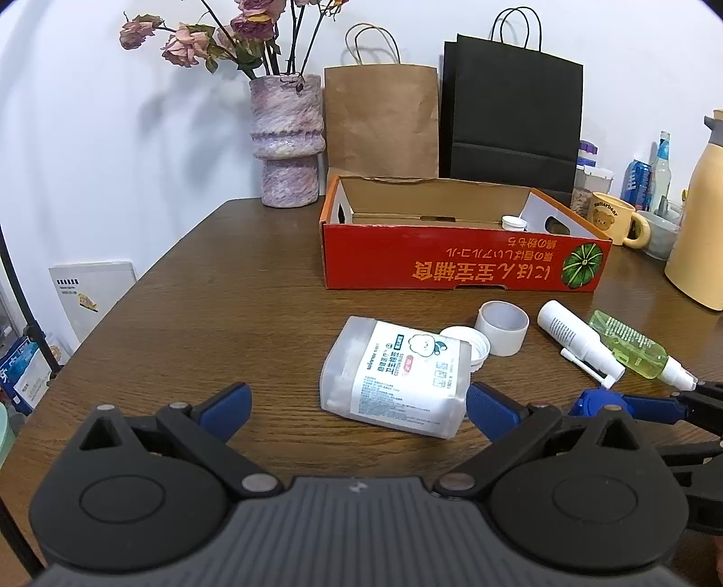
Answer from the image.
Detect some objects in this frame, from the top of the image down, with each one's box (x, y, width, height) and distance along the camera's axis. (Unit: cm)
1. brown paper bag: [324, 23, 115, 155]; 53.8 cm
2. black paper bag: [440, 27, 143, 175]; 47.6 cm
3. marbled vase: [250, 75, 76, 133]; 49.4 cm
4. white round lid: [584, 166, 31, 15]; 50.7 cm
5. red cardboard box: [320, 177, 292, 115]; 30.5 cm
6. yellow mug: [587, 192, 64, 57]; 47.5 cm
7. white round lid: [502, 215, 26, 17]; 49.5 cm
8. white plastic bottle: [538, 300, 87, 89]; 23.5 cm
9. white tape roll: [475, 301, 55, 56]; 27.9 cm
10. white plastic bottle: [320, 317, 151, 122]; 18.3 cm
11. white round lid: [440, 326, 50, 46]; 24.5 cm

